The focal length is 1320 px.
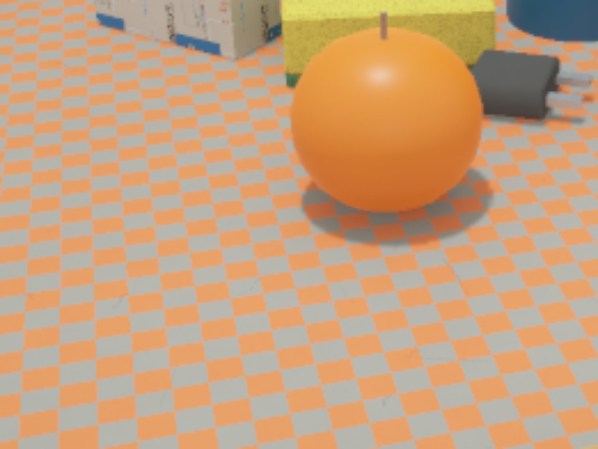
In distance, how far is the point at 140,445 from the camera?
1.309 feet

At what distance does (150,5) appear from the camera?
642 mm

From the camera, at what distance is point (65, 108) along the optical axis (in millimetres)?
592

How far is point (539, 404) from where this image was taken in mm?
397

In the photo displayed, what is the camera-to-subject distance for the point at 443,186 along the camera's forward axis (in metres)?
0.478

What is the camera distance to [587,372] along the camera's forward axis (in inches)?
16.04
